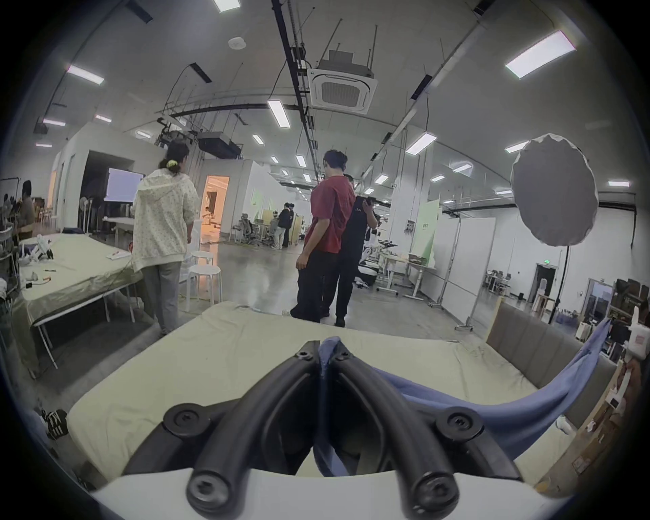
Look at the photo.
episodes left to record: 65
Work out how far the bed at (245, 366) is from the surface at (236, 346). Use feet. 0.4
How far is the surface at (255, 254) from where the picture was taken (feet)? 17.0
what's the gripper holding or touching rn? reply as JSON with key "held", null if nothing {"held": "blue cloth"}
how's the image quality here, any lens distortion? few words Strong fisheye distortion, dark corners
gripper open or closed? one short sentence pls The gripper's fingers are closed together at the tips.
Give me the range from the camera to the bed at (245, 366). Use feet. 2.1
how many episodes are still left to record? 65 episodes
